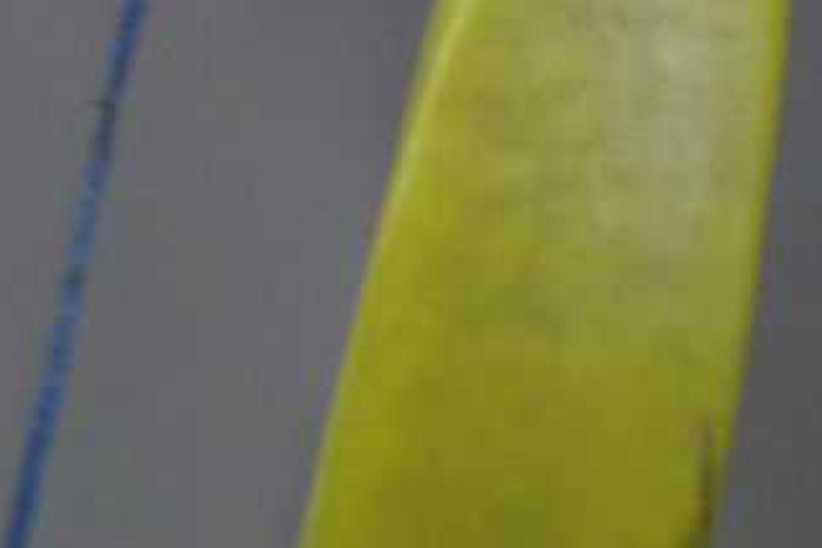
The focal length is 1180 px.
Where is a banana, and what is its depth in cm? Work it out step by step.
Position in the image: (508, 539)
Edges: (380, 234), (749, 319)
Size in the image = sqrt((749 - 380)^2 + (319 - 234)^2) = 379 px
True size: about 3.8 cm
Distance = focal length * true size / size in the image = 1180 * 3.8 / 379 = 11.8 cm
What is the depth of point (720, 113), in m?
0.119
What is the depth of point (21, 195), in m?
0.447
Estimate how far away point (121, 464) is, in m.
0.433
